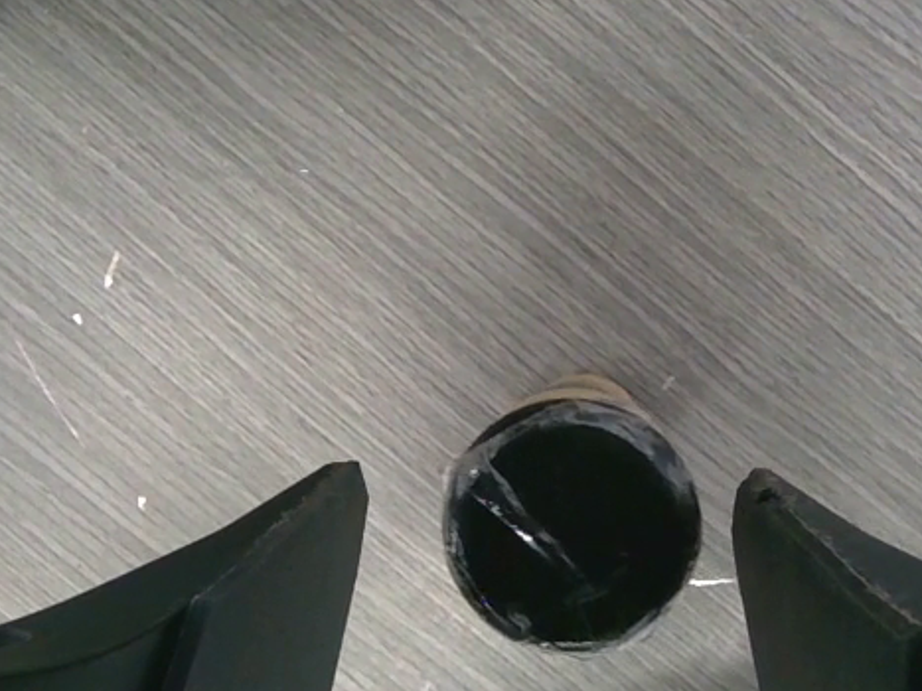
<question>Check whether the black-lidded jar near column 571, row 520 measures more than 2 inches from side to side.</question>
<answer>No.</answer>
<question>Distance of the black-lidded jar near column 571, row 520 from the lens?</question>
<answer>5.2 inches.</answer>
